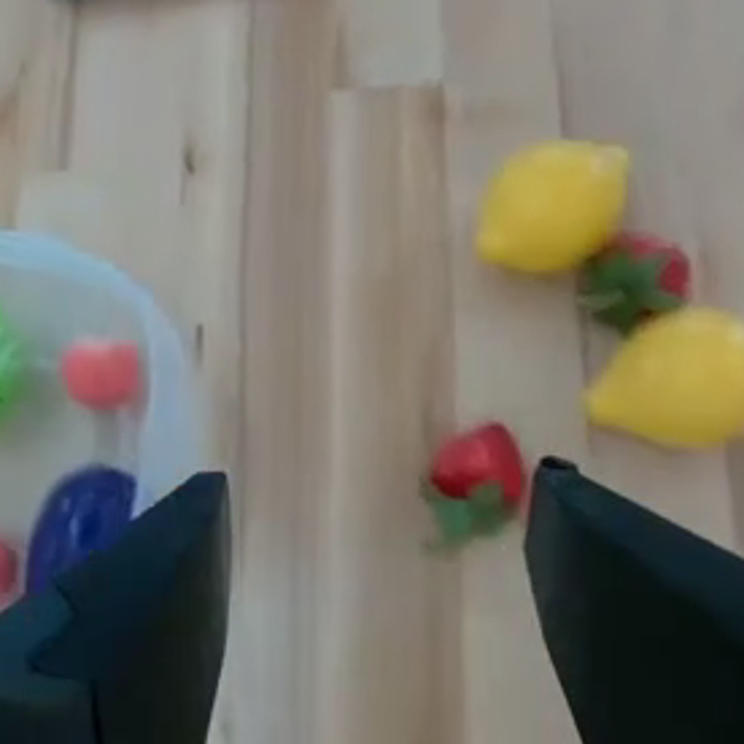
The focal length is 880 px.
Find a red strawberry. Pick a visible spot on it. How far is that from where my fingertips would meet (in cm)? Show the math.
Where the fingertips would meet: at (372, 507), depth ~ 11.0 cm
Red strawberry: at (473, 489), depth ~ 27.0 cm
Ahead = object depth - fingertip depth = 27.0 - 11.0 = 16.0 cm
Right of the fingertips ~ 4.6 cm
Down from the fingertips ~ 2.3 cm
Total distance = sqrt(ahead**2 + right**2 + down**2) = sqrt(16.0**2 + 4.6**2 + 2.3**2) = 16.8 cm
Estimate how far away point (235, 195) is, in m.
0.346
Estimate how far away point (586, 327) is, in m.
0.307
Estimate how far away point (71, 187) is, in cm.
36.0
